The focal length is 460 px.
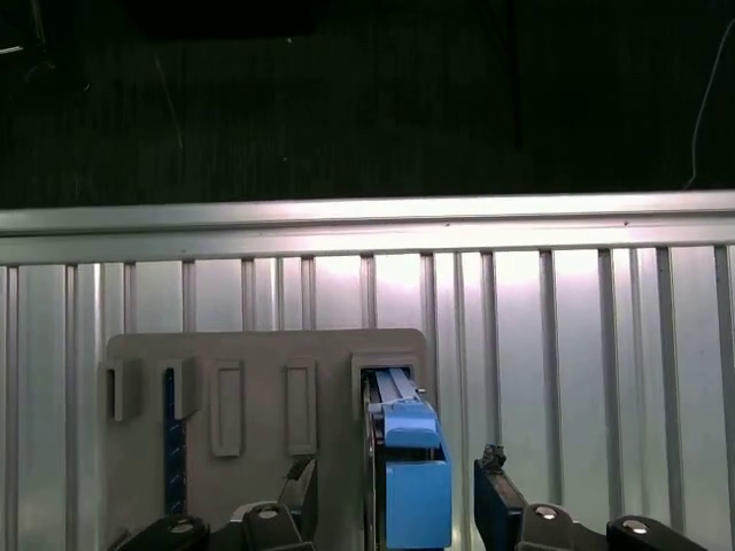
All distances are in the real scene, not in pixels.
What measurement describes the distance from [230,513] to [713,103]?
1427 mm

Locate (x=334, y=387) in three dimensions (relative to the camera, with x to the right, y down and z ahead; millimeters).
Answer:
(-21, 67, 286)

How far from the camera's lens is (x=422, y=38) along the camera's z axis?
3.701ft

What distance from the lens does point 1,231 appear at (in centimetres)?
29.8

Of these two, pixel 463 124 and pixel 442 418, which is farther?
pixel 463 124

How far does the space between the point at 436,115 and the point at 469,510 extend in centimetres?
100.8

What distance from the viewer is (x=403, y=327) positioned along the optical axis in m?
0.30

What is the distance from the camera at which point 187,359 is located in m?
0.28

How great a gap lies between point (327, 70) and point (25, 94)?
763mm

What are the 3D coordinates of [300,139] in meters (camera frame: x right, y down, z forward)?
(-0.167, -0.350, 1.123)

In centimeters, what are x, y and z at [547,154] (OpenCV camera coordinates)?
(44.9, -31.6, 113.1)

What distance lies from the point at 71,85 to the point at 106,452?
1.19 meters

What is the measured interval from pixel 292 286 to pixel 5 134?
1250 mm

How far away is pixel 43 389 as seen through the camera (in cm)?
29.4

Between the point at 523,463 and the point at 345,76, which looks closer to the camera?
the point at 523,463

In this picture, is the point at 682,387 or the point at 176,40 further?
the point at 176,40

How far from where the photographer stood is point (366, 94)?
1125 millimetres

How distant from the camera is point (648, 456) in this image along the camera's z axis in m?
0.29

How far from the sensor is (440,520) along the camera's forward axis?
142mm

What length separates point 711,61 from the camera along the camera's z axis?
3.789ft

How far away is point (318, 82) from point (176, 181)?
1.419 feet
